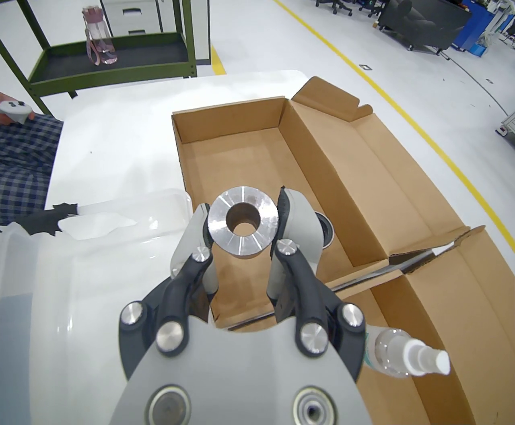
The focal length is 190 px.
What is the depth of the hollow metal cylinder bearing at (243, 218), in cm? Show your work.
Real size ≈ 3.9 cm
Opposite edges: (225, 250), (260, 190)
Size in the image = sqrt((260 - 225)^2 + (250 - 190)^2) = 69 px
Distance = focal length * real size / size in the image = 190 * 3.9 / 69 = 10.7 cm
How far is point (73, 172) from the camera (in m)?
0.335
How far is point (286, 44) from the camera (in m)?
2.039
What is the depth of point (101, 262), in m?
0.267
